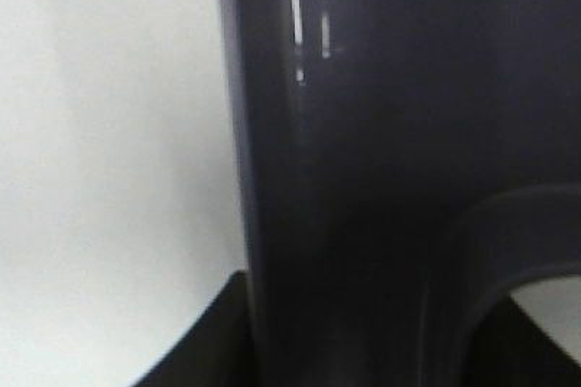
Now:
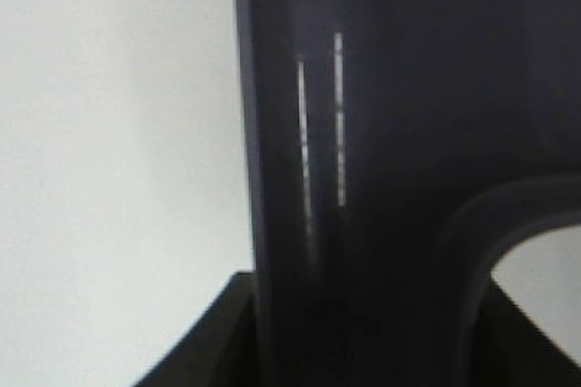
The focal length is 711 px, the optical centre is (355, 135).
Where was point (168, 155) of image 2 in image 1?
[43, 206]
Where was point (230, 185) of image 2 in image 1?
[146, 257]
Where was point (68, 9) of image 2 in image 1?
out of view
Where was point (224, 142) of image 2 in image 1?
[133, 191]
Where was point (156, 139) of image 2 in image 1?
[22, 181]
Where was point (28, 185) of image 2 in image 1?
out of view
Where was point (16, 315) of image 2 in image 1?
out of view
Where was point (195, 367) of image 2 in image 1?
on the gripper
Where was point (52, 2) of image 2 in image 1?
out of view
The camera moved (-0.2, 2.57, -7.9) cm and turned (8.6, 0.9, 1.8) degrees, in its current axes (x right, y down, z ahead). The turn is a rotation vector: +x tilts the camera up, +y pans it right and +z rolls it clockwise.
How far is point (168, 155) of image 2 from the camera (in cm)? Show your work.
In image 1: (43, 206)
Lens distortion: small
Without the rotation = (43, 206) rotated by (-8.6, -0.9, -1.8) degrees = (25, 328)
Disparity in y = 328 - 155 = 173 px
Pixels from centre = 328 - 135 = 193 px
Depth = (focal length * move down - pixels from centre * move ahead) / disparity = (711 * 2.57 - 193 * (-7.9)) / 173 = (1827.27 - (-1524.7)) / 173 = 3351.97 / 173 = 19.4 cm
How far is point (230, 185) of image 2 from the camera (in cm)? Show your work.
In image 1: (146, 257)
Lens distortion: small
Without the rotation = (146, 257) rotated by (-8.6, -0.9, -1.8) degrees = (131, 379)
Disparity in y = 379 - 185 = 194 px
Pixels from centre = 379 - 135 = 244 px
Depth = (focal length * move down - pixels from centre * move ahead) / disparity = (711 * 2.57 - 244 * (-7.9)) / 194 = (1827.27 - (-1927.6)) / 194 = 3754.87 / 194 = 19.4 cm
